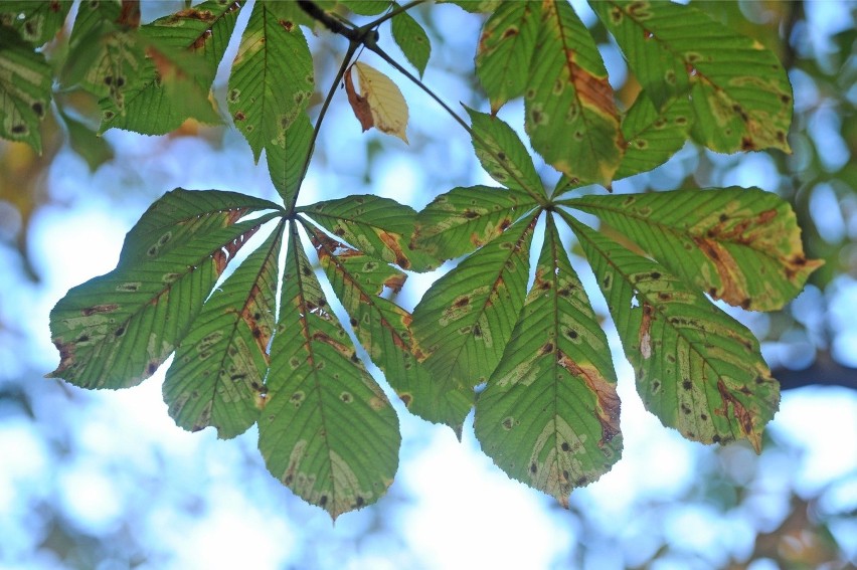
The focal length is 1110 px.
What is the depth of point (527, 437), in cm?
56.8
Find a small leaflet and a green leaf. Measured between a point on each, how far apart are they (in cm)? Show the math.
Small leaflet: pixel (377, 102), depth ~ 62.8 cm
Green leaf: pixel (323, 404), depth ~ 56.9 cm
Difference in the image plane ~ 16.7 cm
Depth difference = 62.8 - 56.9 = 5.9 cm
Straight-line distance = sqrt(difference in the image plane**2 + depth difference**2) = sqrt(16.7**2 + 5.9**2) = 17.7 cm
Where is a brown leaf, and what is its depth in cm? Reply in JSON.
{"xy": [358, 103], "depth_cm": 61.6}
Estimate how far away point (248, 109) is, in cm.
55.6
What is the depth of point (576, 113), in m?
0.480
